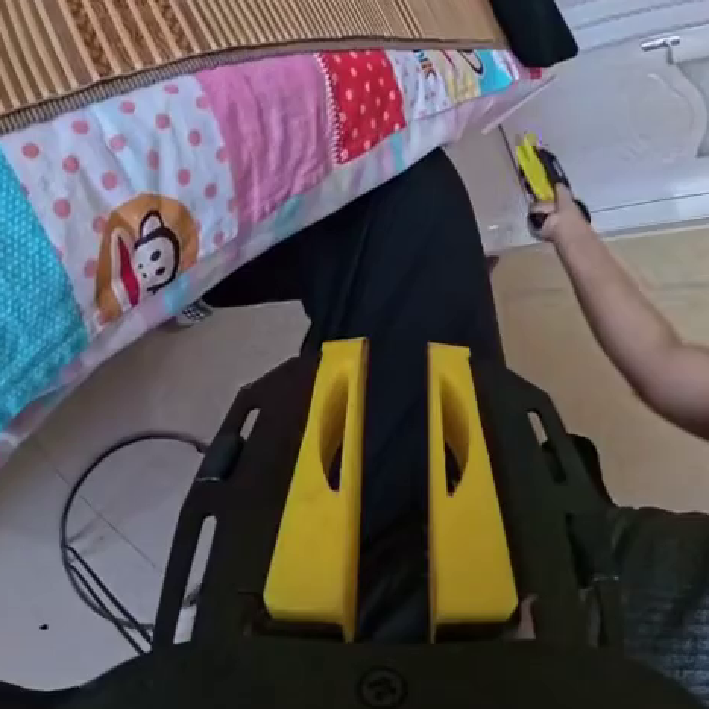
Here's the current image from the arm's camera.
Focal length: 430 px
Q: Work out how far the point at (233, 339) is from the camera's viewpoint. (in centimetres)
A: 86.8 centimetres
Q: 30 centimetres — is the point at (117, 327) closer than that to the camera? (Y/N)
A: Y
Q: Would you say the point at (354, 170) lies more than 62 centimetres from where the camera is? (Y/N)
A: N
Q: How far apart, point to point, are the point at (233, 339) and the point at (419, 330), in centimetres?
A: 59.3 centimetres
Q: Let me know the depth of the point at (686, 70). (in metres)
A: 1.230 metres
